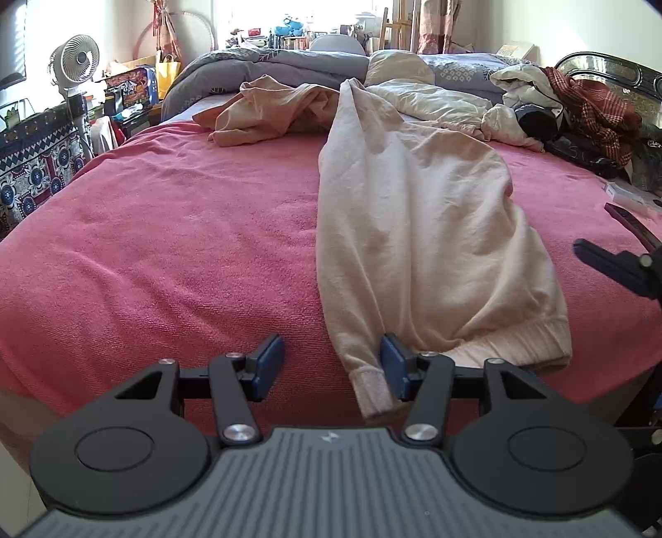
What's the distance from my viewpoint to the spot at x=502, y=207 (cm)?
19.2
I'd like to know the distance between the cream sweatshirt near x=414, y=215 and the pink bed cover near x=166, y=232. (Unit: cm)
19.0
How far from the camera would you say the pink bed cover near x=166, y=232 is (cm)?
22.5
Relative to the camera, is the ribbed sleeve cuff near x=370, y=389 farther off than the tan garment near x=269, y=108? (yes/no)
No
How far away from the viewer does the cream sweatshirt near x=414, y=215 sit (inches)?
7.5
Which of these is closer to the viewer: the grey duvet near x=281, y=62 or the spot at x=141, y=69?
grey duvet near x=281, y=62
